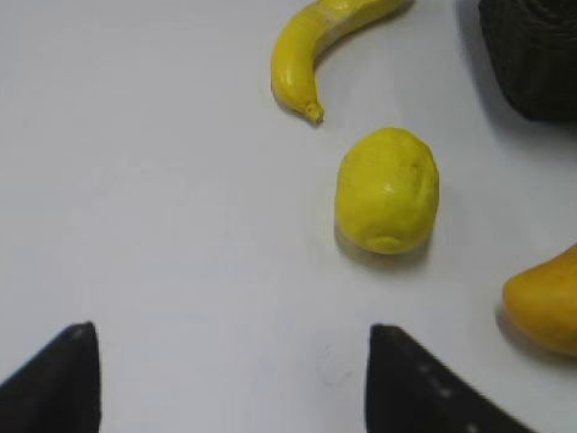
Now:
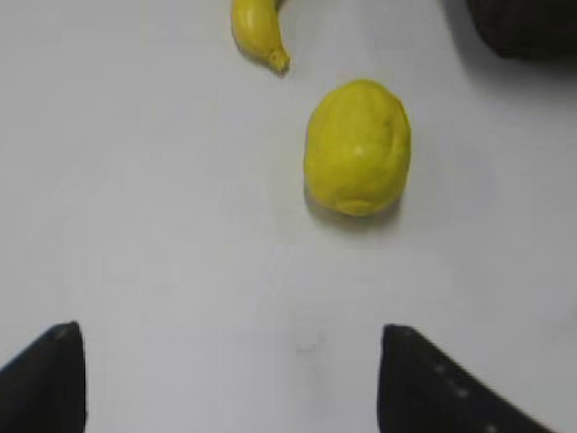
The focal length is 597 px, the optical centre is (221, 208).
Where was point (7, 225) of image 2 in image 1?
[53, 247]
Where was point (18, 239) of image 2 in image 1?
[62, 261]
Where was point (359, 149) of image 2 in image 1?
[388, 187]
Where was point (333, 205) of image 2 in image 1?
[363, 241]
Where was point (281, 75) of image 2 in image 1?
[315, 125]
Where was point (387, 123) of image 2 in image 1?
[416, 165]
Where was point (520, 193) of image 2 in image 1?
[546, 243]
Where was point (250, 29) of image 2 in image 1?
[288, 85]
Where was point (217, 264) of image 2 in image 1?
[248, 293]
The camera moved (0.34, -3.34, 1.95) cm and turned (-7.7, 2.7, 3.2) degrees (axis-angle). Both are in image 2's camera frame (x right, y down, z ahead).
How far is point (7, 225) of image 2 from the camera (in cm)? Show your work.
Same point in image 1: (53, 247)
Lens distortion: small
Without the rotation = (53, 247) rotated by (7.7, -2.7, -3.2) degrees = (23, 177)
Shift in y = 177 - 225 = -48 px
Pixels from centre = 177 - 208 = -31 px
Depth = (focal length × move down - pixels from centre × move ahead) / shift = (597 × (-3.34) - (-31) × 1.95) / (-48) = (-1993.98 - (-60.45)) / (-48) = -1933.53 / (-48) = 40.3 cm
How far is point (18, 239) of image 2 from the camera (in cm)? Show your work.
Same point in image 1: (62, 261)
Lens distortion: small
Without the rotation = (62, 261) rotated by (7.7, -2.7, -3.2) degrees = (33, 190)
Shift in y = 190 - 239 = -49 px
Pixels from centre = 190 - 208 = -18 px
Depth = (focal length × move down - pixels from centre × move ahead) / shift = (597 × (-3.34) - (-18) × 1.95) / (-49) = (-1993.98 - (-35.1)) / (-49) = -1958.88 / (-49) = 40.0 cm
